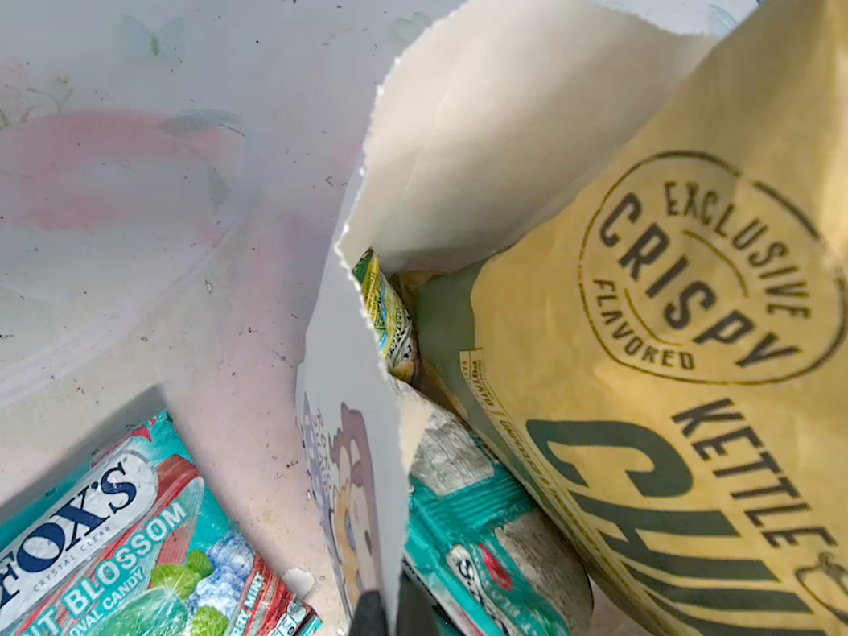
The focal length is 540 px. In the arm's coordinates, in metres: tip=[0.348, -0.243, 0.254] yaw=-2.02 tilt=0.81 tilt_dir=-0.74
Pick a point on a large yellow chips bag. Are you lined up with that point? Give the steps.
Large yellow chips bag: at (845, 306)
Where the gripper would land if lowered vertically: (261, 520)
Gap right in the picture ≈ 0.053 m
Gap up in the picture ≈ 0.041 m
Picture right, in the arm's axes = (cos(yaw), sin(yaw)) = (cos(-2.02), sin(-2.02)) = (-0.434, -0.901)
Picture up, in the arm's axes = (-sin(yaw), cos(yaw)) = (0.901, -0.434)
Move = gap right × picture right + gap up × picture up = 0.053 × (-0.434, -0.901) + 0.041 × (0.901, -0.434) = (0.014, -0.066) m
Target = tip + move = (0.348, -0.243) + (0.014, -0.066) = (0.362, -0.309) m
Length of the move = √(0.014² + (-0.066)²) = 0.067 m
Lined up (within 0.02 m)? 0.067 ≥ 0.02, so no
